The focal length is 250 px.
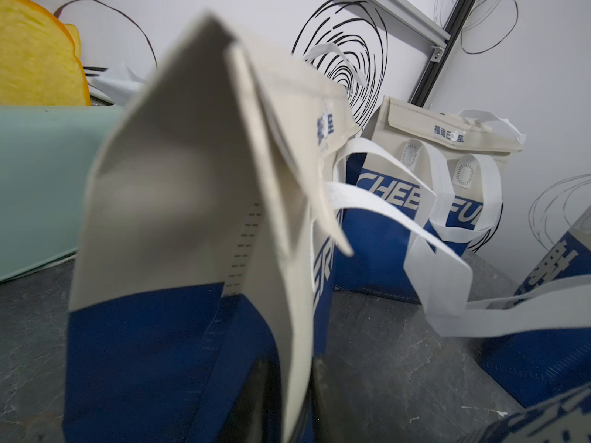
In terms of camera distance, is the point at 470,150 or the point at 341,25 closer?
the point at 470,150

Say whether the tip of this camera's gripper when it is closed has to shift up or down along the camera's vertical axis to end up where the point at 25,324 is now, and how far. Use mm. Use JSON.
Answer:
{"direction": "down", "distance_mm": 43}

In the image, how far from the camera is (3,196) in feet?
0.718

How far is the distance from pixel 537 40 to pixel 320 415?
875 mm

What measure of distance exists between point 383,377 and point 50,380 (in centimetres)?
33.9

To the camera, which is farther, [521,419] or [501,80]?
[501,80]

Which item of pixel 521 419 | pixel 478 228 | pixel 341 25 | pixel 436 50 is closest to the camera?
pixel 521 419

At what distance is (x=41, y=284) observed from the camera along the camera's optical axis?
26.7cm

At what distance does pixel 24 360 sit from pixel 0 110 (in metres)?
0.206

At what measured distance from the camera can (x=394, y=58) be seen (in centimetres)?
67.1

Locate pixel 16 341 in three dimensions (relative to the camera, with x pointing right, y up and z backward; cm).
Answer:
(-25.9, -10.3, -22.0)

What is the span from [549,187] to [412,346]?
1.797 ft

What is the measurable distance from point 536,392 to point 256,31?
65.5 centimetres

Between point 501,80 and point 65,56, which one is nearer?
point 65,56

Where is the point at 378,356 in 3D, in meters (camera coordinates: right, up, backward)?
(0.109, -0.166, -0.328)

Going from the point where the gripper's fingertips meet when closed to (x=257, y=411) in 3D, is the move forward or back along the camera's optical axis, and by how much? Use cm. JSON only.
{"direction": "back", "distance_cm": 2.8}

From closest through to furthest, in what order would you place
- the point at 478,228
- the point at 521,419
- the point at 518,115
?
the point at 521,419, the point at 478,228, the point at 518,115

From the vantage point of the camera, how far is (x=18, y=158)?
0.717 feet

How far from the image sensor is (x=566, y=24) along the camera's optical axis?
0.553 metres

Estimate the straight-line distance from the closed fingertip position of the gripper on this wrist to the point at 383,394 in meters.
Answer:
0.259

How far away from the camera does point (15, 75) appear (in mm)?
221

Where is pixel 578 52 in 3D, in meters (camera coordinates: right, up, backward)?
(0.598, 0.336, -0.545)

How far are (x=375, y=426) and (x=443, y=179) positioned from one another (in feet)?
0.855

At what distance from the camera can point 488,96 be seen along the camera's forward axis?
0.668 m

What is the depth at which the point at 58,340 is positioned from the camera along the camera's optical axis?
23.1cm

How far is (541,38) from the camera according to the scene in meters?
0.584

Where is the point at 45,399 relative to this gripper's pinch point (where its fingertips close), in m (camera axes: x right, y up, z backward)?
(-0.203, -0.086, -0.101)
